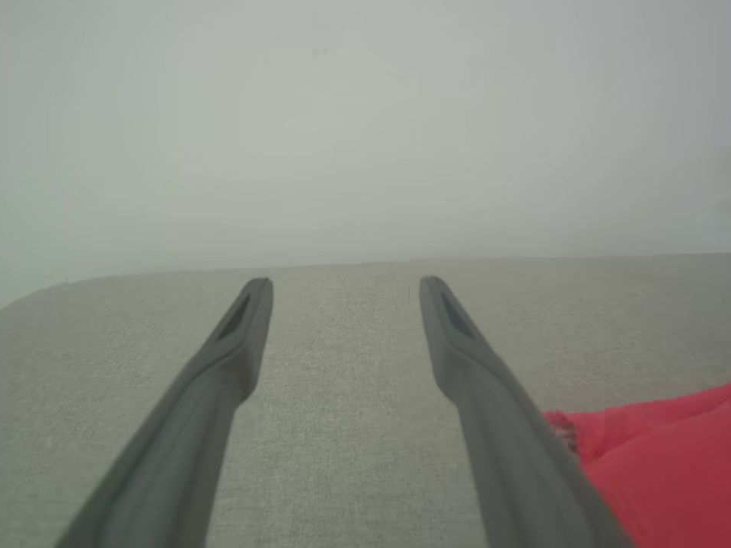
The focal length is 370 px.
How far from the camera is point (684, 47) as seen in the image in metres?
0.533

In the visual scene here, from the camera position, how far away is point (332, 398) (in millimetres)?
270

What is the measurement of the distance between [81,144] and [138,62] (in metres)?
0.154

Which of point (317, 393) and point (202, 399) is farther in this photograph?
point (317, 393)

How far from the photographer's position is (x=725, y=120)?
0.591 metres

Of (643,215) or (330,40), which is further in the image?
(643,215)

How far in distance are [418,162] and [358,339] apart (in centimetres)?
35.5

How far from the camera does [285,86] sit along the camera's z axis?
20.19 inches

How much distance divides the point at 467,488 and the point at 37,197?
2.331 ft

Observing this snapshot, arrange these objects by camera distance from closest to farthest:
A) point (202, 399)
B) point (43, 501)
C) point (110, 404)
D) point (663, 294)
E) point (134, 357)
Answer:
point (202, 399), point (43, 501), point (110, 404), point (134, 357), point (663, 294)

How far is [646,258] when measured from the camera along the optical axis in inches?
18.13

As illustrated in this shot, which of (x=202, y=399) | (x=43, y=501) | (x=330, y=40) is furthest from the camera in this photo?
(x=330, y=40)

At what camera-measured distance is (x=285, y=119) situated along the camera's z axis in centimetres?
53.5

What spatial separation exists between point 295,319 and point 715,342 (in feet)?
1.226

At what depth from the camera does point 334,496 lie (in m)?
0.212

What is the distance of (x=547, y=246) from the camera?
2.210 ft

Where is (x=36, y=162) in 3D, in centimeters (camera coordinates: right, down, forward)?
(-49.8, -16.8, 53.2)

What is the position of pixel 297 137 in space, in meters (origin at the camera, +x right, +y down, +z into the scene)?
(-0.102, -0.205, 0.548)

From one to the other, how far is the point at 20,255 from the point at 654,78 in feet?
3.488

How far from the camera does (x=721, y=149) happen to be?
2.013 ft

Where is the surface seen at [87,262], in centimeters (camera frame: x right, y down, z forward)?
(-47.3, -2.0, 61.6)

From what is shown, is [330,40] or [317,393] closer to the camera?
[317,393]

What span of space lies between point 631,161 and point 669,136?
7.0 centimetres
